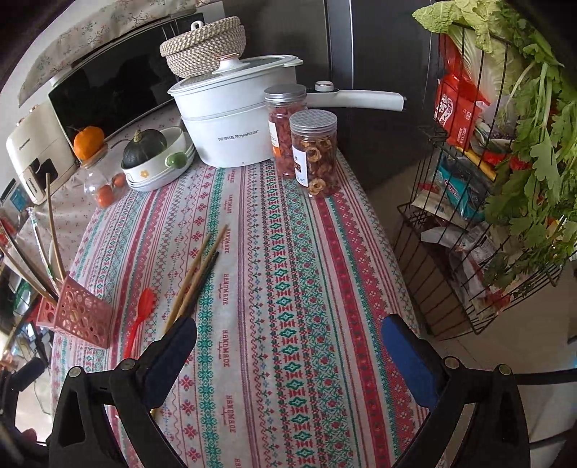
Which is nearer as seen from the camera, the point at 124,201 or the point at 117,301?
the point at 117,301

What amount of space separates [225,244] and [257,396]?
0.191 metres

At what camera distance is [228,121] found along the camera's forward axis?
0.281 m

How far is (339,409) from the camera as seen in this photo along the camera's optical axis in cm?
16.1

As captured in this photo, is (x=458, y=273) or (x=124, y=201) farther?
(x=124, y=201)

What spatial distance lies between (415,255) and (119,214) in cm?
62.3

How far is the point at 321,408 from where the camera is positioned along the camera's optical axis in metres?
0.165

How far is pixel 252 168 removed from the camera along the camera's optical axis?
36.9cm

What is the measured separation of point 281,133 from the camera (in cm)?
27.5

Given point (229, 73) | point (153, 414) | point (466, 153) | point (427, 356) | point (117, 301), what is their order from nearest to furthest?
point (427, 356)
point (153, 414)
point (466, 153)
point (229, 73)
point (117, 301)

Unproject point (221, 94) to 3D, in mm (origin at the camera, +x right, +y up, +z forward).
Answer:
(-96, 222, 241)

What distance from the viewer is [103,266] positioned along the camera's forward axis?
28.7 centimetres

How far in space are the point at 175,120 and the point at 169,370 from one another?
0.668 meters

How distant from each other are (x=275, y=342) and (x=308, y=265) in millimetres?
95

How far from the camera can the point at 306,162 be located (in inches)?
10.30

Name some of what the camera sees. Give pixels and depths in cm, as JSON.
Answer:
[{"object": "spoon", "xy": [139, 320], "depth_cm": 22.7}, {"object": "chopsticks", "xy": [197, 281], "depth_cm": 25.2}]

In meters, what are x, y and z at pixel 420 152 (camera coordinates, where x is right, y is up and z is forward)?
(0.559, 0.433, 0.762)

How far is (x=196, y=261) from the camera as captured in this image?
27.1cm
